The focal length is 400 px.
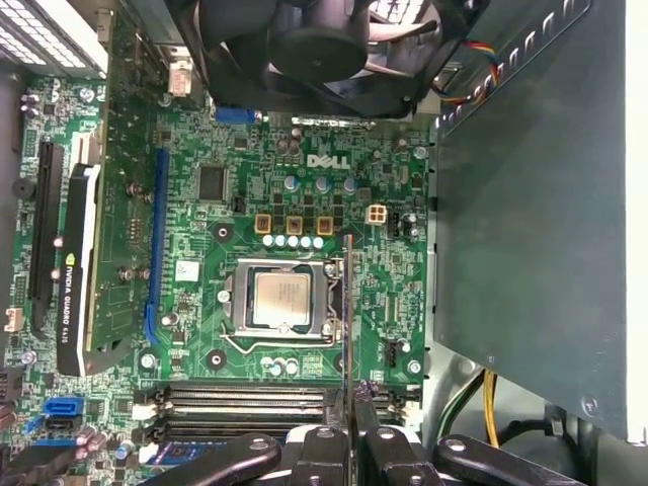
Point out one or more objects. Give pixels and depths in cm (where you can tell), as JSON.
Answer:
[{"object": "grey metal box", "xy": [527, 201], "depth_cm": 15.8}, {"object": "processor socket", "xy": [282, 303], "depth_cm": 23.6}, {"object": "ram", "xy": [347, 313]}, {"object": "fan", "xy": [315, 42], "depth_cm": 13.8}, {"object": "graphics card", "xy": [75, 264], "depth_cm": 16.5}]

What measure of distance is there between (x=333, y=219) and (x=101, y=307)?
5.24 inches

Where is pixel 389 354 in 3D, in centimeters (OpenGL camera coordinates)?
(4.0, -6.5, -24.4)

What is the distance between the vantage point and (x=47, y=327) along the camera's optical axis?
9.00 inches

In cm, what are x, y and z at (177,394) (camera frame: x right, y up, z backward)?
(-8.3, -8.4, -23.0)

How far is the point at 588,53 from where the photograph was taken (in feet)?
0.41

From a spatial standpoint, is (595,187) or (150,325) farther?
(150,325)

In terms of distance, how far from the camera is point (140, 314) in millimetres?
212

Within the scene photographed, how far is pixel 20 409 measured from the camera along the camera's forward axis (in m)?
0.22

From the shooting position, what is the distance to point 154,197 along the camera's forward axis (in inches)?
8.82

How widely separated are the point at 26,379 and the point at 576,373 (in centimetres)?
27.1

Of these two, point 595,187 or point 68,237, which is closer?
point 595,187

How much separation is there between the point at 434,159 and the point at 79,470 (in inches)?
11.14

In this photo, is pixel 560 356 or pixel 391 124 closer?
pixel 560 356

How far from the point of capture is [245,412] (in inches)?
9.24

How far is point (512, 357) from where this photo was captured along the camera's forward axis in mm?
163

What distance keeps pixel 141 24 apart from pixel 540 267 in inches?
8.00

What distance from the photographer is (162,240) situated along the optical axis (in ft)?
0.77
